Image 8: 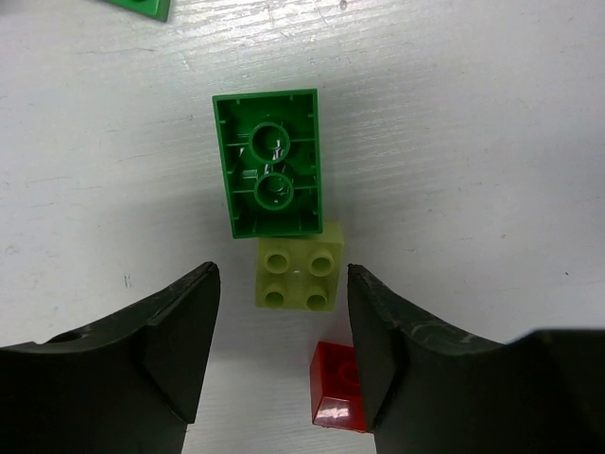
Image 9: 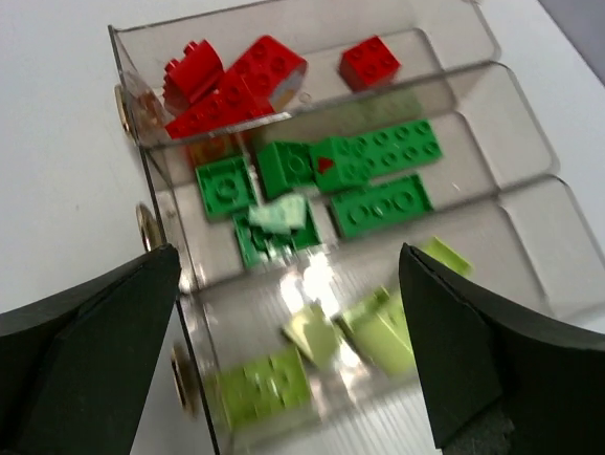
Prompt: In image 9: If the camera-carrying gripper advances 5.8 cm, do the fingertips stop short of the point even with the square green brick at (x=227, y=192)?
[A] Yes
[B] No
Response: A

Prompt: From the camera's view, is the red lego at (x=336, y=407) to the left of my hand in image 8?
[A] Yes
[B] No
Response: B

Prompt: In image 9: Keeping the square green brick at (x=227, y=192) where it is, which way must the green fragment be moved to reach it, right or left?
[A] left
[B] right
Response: A

